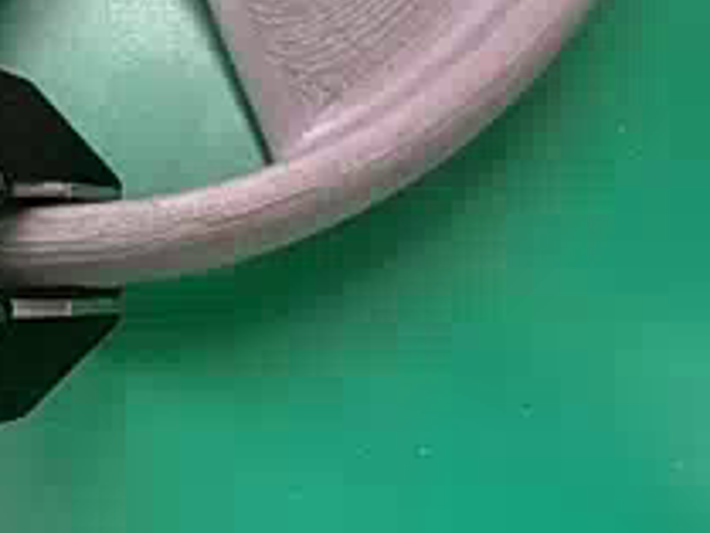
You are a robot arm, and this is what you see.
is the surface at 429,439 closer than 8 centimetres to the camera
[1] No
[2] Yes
[1] No
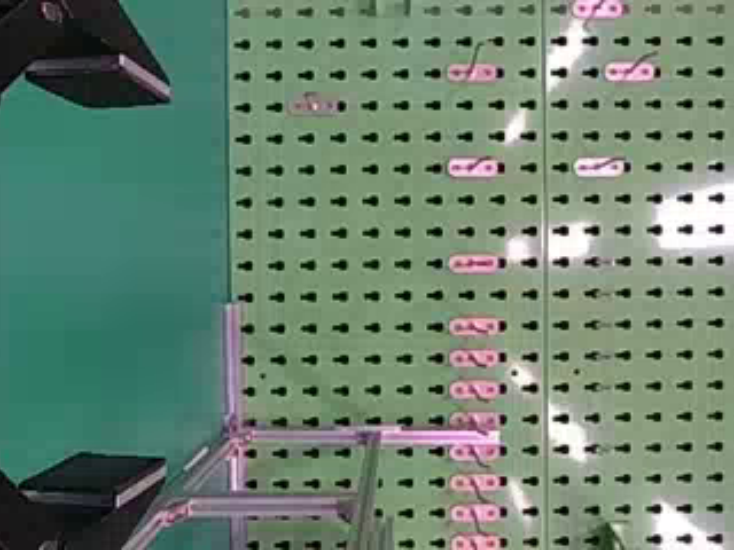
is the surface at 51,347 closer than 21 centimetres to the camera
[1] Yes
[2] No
[2] No
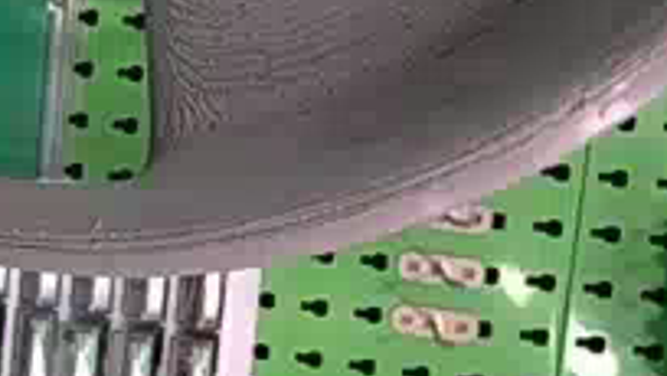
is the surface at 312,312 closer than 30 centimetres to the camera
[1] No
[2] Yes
[1] No
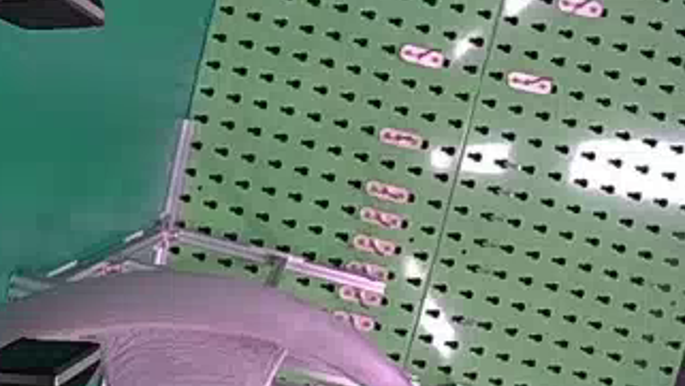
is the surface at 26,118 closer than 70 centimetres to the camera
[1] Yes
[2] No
[1] Yes
